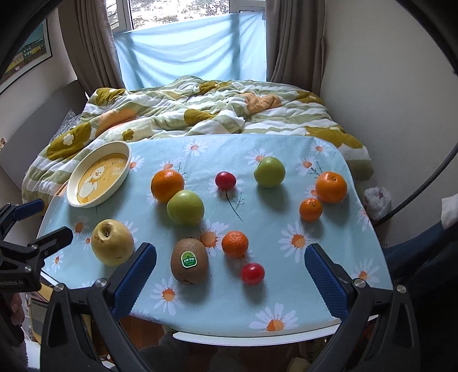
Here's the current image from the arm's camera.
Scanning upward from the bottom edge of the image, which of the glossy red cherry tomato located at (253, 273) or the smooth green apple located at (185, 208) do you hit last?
the smooth green apple

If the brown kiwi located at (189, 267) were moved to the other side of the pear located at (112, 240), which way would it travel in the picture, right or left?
left

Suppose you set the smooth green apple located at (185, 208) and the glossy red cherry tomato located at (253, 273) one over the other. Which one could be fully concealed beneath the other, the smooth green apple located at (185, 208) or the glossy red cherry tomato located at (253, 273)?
the glossy red cherry tomato

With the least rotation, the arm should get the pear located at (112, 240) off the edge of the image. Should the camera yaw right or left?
right

